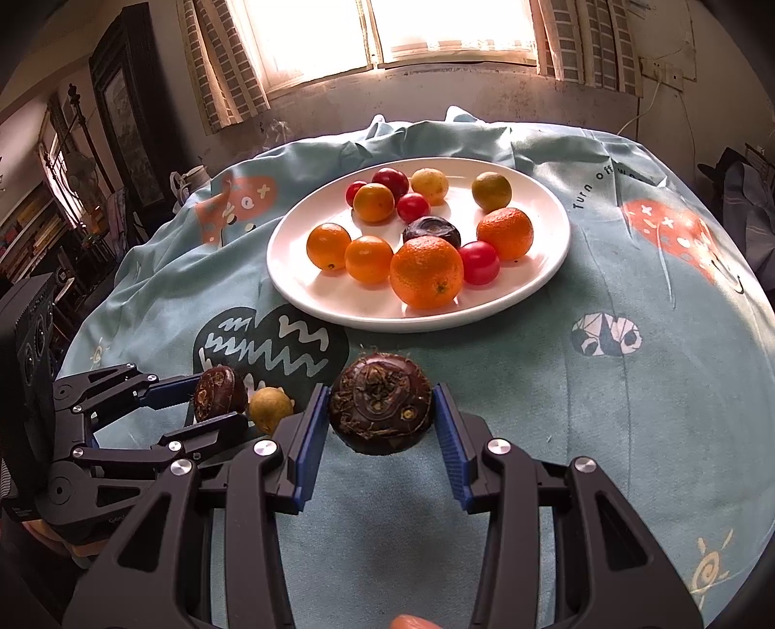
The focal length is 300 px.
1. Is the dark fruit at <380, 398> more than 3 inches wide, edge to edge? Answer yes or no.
No
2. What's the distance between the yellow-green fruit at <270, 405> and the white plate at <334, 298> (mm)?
Approximately 93 millimeters
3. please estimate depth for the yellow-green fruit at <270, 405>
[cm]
Approximately 15.3 centimeters
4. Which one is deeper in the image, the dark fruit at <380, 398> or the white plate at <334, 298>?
The white plate
